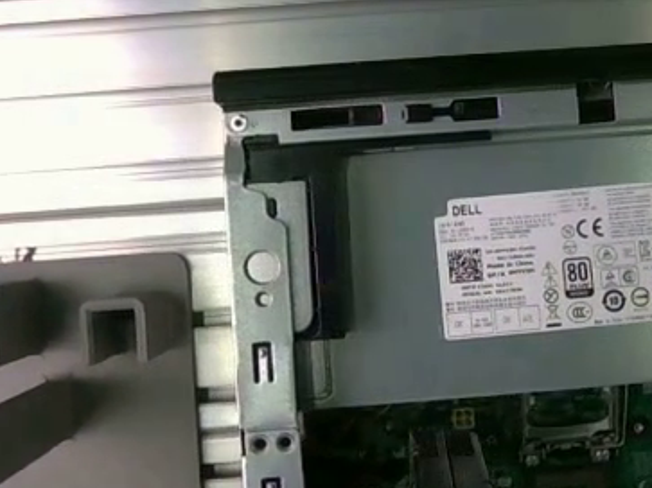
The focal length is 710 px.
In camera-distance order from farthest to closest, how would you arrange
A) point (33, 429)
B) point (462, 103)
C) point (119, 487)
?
point (119, 487)
point (33, 429)
point (462, 103)

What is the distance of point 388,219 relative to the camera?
8.44 inches

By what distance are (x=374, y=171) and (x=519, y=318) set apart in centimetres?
6.3

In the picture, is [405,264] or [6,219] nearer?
[405,264]

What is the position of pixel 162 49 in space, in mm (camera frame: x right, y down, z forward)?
(-86, -104, 380)

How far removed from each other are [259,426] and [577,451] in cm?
20.9

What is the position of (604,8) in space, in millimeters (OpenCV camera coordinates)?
(149, -127, 360)

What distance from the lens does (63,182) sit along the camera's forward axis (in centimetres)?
38.7

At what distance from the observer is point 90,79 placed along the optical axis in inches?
15.09

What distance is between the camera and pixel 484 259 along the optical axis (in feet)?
0.70

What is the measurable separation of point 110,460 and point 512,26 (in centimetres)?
30.8

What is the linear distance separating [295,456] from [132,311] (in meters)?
0.18

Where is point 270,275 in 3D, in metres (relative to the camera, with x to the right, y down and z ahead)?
(-0.015, 0.009, 0.205)

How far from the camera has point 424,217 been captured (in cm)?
21.4

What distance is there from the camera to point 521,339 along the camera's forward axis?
21.3 centimetres

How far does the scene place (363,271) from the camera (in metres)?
0.22

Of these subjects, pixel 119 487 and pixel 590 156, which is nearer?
pixel 590 156

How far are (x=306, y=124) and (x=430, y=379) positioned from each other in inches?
3.34

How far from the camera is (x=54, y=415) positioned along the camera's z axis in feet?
1.19

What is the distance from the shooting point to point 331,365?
0.22 meters

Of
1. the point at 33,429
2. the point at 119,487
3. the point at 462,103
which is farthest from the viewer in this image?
the point at 119,487

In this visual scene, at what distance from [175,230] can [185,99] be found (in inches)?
2.73

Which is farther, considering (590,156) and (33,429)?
(33,429)
